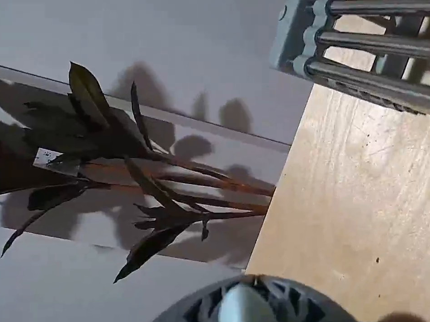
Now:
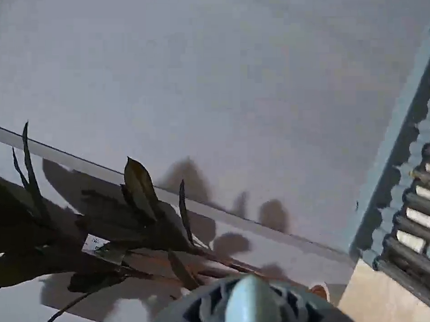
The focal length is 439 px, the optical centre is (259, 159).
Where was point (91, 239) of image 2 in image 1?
[42, 153]
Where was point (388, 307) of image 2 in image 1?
[335, 147]
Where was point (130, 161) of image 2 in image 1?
[74, 67]
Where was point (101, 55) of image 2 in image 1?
out of view
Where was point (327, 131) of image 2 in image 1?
hidden
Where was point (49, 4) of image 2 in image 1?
out of view
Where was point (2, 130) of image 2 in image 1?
out of view
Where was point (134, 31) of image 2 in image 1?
out of view
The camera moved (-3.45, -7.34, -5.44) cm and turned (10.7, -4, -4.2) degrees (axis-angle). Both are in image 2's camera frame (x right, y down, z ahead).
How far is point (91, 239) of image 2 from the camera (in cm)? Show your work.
In image 1: (42, 153)
Lens distortion: too large to triangulate
Depth ~ 134.6 cm
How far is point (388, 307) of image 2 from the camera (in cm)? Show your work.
In image 1: (335, 147)
Lens distortion: small
Corrected for the turn = (335, 147) rotated by (-10.7, 4, 4.2) degrees = (366, 237)
Shift in y = 237 - 307 = -70 px
Pixels from centre = 237 - 159 = 78 px
Depth = (focal length * move down - pixels from centre * move ahead) / shift = (439 * (-7.34) - 78 * (-5.44)) / (-70) = (-3222.26 - (-424.32)) / (-70) = -2797.94 / (-70) = 40.0 cm
